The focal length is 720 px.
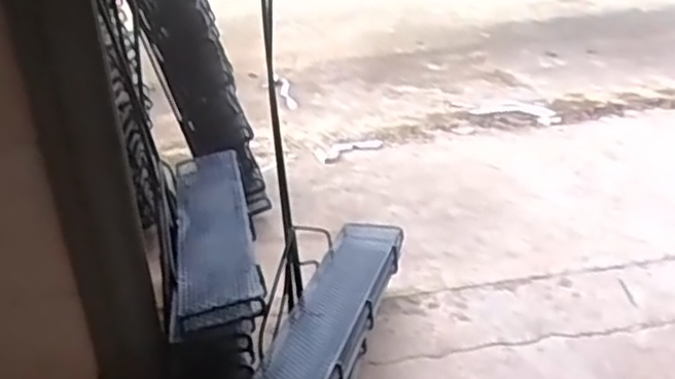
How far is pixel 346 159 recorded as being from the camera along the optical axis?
2.752 m

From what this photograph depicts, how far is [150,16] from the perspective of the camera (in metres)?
2.219

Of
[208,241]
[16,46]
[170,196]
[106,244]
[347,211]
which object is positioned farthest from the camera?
[347,211]

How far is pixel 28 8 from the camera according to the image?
1052 mm

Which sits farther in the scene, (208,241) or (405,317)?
(405,317)

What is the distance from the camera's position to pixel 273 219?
2.159m

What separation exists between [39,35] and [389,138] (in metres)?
2.012

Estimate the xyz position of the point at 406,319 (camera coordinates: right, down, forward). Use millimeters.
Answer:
(164, 306, 1699)

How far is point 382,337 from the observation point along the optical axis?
5.553ft

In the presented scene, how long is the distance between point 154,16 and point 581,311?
149.2 cm

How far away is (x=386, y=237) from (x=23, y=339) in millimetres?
803

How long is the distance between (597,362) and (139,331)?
3.055 ft

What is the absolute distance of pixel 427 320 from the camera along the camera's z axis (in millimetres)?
1673

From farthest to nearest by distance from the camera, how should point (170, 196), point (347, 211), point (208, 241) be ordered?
point (347, 211) → point (170, 196) → point (208, 241)

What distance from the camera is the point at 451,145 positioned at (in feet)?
9.056

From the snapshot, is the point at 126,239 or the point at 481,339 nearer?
the point at 126,239

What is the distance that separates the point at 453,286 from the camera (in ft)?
6.025

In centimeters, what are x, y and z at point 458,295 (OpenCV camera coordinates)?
(29.9, 26.1, 178.7)

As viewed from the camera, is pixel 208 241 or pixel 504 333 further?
pixel 504 333

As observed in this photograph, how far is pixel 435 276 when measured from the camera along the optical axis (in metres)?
1.880

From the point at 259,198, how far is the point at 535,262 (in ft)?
2.689

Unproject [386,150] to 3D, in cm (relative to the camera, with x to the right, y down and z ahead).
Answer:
(19.1, -15.1, 282.5)

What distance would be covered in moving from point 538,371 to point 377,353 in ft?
1.181
